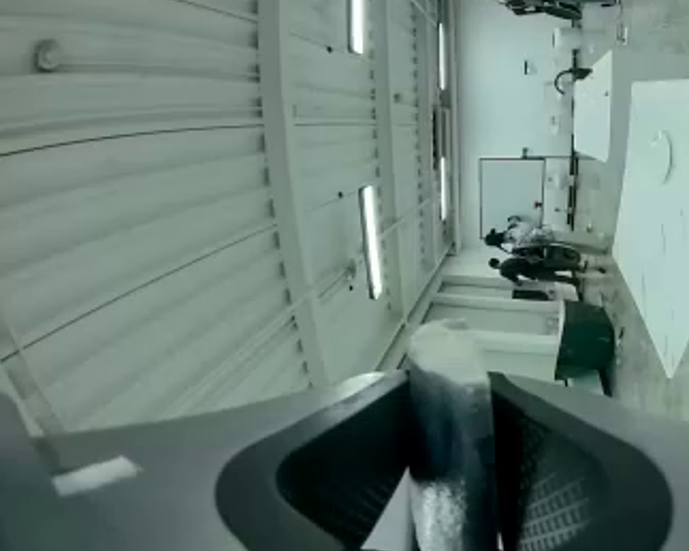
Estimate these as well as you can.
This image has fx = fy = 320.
Operator: Distance from camera to the spot at 617,327 minus distance to the spot at 252,189: what is it? Tell me briefly.
Robot: 1.4 ft.
Operator: Let me check the distance from the spot at 252,189 to the spot at 619,374. Tell me briefly.
Robot: 13.9 ft or so.
Operator: Which has the larger depth value, the spot at 641,210 or the spot at 171,300? Tell me briefly.
Robot: Looks like the spot at 171,300.
Operator: Let me know the depth of the spot at 685,240. Tell me briefly.
Robot: Estimated at 1.7 ft.
